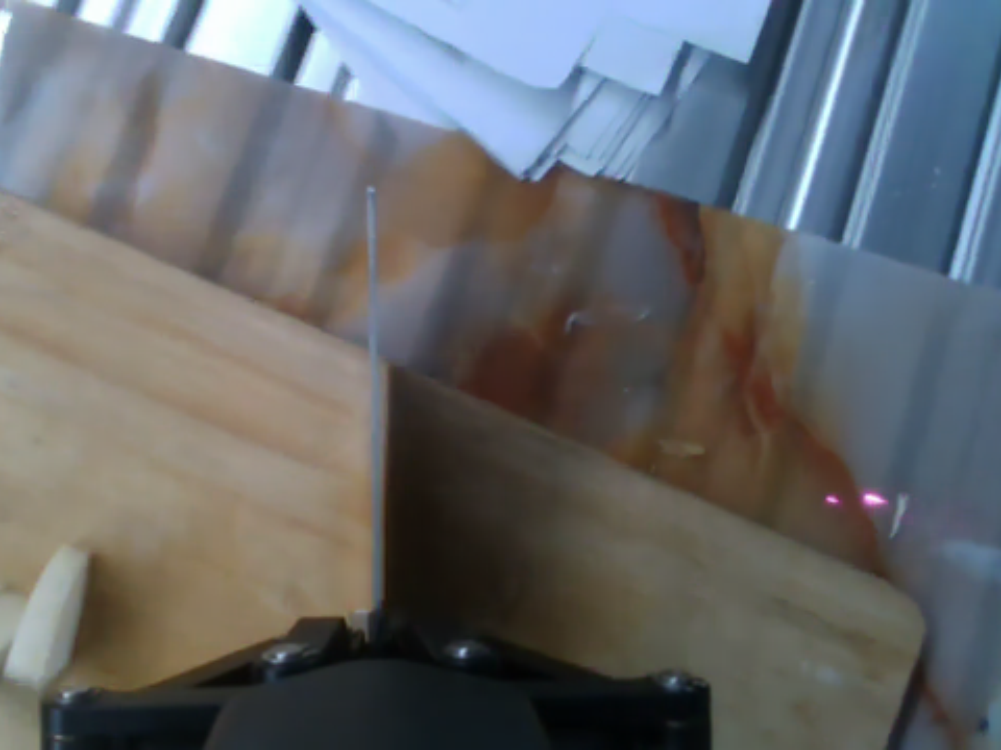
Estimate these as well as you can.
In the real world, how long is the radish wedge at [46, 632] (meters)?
That's around 0.039 meters.
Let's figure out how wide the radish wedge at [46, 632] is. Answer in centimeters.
I'd put it at 1.5 centimeters.
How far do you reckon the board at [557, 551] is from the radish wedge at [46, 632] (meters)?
Looks like 0.148 meters.
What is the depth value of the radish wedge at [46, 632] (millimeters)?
256 millimeters or so.
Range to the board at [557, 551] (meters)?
It's roughly 0.287 meters from the lens.
